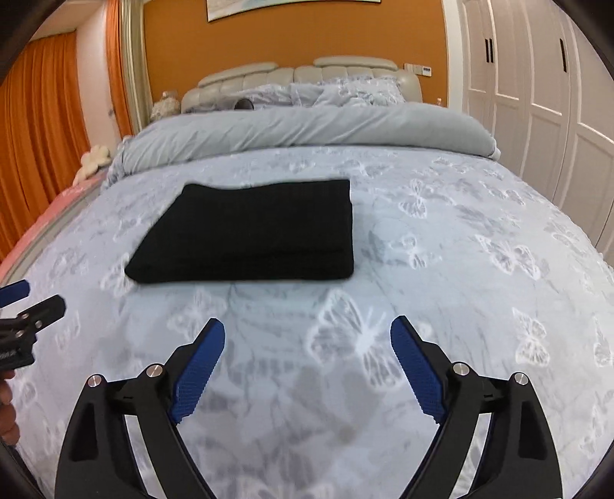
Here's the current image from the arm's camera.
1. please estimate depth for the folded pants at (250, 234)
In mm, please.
262 mm
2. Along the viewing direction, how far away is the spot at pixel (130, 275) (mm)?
270 mm
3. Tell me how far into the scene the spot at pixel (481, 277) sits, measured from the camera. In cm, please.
24.3 cm
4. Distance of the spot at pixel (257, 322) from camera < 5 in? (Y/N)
N
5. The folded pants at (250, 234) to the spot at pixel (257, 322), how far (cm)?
9.8 cm
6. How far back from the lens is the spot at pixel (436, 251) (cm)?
29.1 cm
